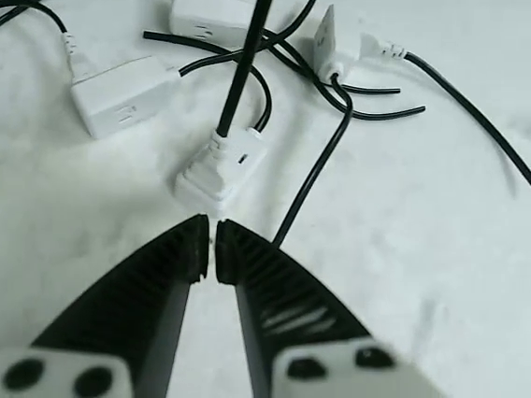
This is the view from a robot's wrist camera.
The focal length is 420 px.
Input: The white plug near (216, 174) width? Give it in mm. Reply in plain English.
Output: The width across the white plug near (216, 174) works out to 28 mm.
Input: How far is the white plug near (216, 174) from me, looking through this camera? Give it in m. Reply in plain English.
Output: Measured from the camera, the white plug near (216, 174) is 0.205 m away.
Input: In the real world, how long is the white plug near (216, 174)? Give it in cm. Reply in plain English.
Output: The estimate for the length of the white plug near (216, 174) is 5.6 cm.
